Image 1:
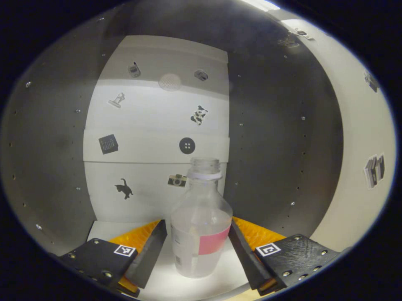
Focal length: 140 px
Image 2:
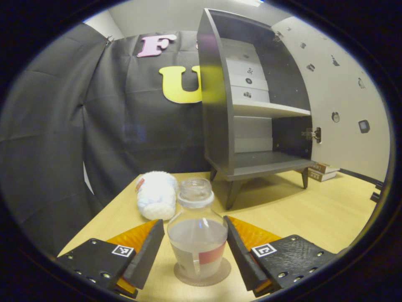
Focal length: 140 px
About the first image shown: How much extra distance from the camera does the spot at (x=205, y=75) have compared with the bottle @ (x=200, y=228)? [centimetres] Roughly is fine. 25
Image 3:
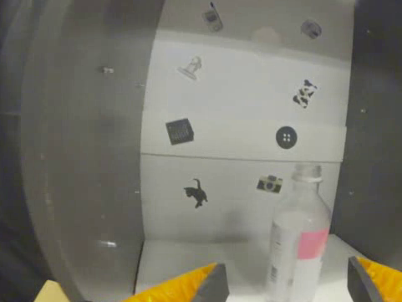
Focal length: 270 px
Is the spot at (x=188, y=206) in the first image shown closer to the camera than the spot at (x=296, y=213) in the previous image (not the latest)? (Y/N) Y
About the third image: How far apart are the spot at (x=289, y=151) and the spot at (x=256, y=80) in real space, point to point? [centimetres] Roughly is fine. 16
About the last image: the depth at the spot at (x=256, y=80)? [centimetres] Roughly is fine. 44
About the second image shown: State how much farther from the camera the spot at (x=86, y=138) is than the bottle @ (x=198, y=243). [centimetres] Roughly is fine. 50
